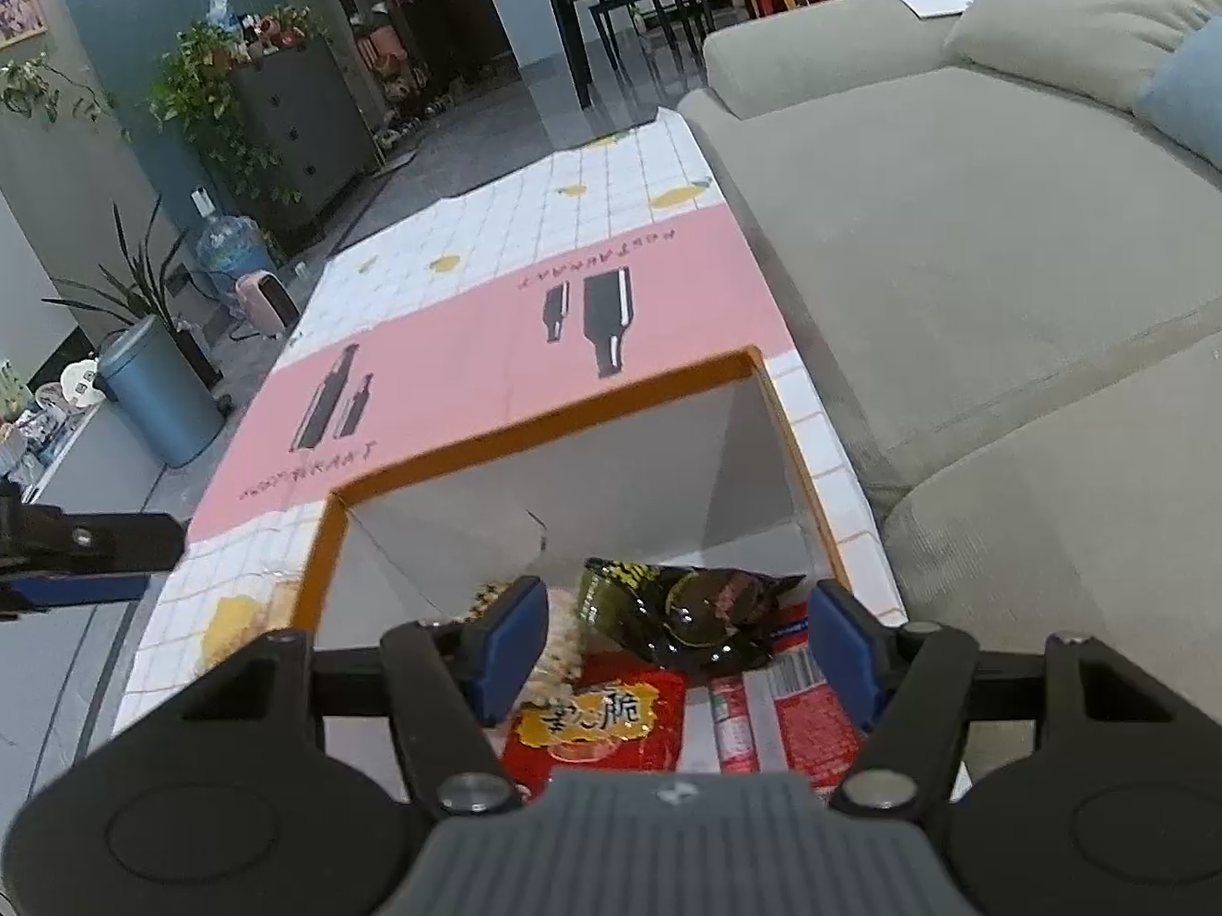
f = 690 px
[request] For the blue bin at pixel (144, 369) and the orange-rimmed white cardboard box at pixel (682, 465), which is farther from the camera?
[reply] The blue bin is the farther one.
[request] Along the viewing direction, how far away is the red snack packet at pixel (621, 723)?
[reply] About 269 millimeters.
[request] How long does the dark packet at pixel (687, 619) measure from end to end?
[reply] About 84 millimeters.
